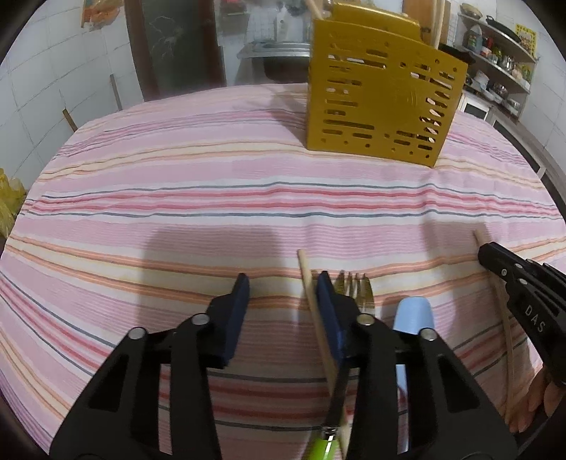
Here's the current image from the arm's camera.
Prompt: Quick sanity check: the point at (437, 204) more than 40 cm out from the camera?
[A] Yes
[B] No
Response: [B]

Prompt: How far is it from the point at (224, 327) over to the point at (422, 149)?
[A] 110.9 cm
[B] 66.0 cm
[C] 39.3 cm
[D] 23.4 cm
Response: [D]

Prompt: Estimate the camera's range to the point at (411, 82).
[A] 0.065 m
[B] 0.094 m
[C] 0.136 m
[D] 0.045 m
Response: [C]

